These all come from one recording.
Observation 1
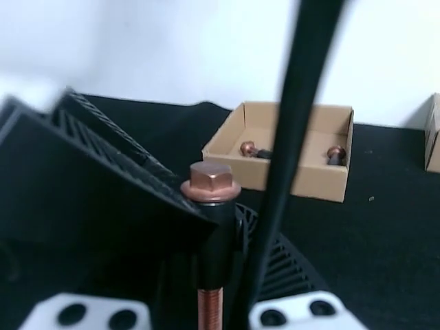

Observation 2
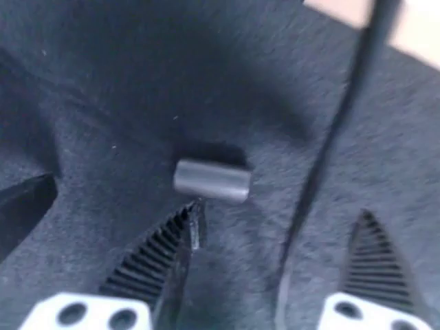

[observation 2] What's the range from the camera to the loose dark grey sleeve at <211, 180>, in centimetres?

16

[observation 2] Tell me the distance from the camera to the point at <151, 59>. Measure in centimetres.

16

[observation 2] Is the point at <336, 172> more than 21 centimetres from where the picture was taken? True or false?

False.

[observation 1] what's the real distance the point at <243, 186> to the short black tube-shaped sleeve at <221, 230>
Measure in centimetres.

23

